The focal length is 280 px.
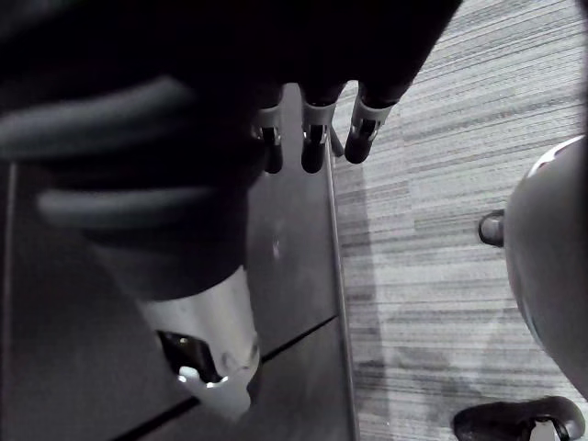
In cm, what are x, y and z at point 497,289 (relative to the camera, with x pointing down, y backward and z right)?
(11.0, -52.0, 39.5)

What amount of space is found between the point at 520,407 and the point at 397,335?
22.7 centimetres

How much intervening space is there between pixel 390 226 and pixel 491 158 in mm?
225

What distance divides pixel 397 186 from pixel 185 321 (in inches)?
24.54

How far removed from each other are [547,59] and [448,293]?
0.48m

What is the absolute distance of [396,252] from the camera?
1.995 ft

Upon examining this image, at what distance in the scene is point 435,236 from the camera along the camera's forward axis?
0.57m

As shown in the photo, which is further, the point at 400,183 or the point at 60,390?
the point at 400,183

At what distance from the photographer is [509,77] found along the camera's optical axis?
0.53 metres

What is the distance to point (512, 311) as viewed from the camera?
50.6cm

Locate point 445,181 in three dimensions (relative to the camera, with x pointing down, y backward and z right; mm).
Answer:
(-102, -571, 326)

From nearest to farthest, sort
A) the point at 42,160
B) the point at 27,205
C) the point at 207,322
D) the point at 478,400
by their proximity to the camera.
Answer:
the point at 42,160 → the point at 207,322 → the point at 27,205 → the point at 478,400

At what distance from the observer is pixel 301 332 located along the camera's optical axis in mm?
299

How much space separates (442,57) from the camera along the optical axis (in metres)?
0.59

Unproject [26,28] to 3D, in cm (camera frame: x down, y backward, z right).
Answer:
(-2.6, -3.4, -3.3)

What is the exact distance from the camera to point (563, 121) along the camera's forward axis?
48.9 cm

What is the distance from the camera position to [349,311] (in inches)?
25.39

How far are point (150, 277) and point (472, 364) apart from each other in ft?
2.17

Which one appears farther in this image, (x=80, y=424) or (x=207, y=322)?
(x=80, y=424)

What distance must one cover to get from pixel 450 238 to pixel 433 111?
0.894 feet

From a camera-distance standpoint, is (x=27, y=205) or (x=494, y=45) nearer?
(x=27, y=205)

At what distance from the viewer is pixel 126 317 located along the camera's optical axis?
0.414ft

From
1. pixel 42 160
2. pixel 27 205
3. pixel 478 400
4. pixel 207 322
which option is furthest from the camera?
pixel 478 400
